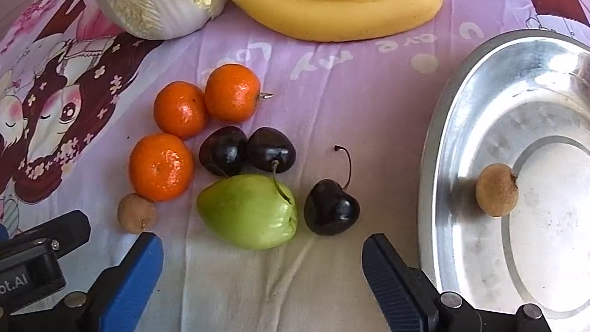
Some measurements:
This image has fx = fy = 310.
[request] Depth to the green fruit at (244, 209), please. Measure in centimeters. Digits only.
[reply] 14.7
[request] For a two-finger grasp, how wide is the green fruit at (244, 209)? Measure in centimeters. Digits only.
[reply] 5.2
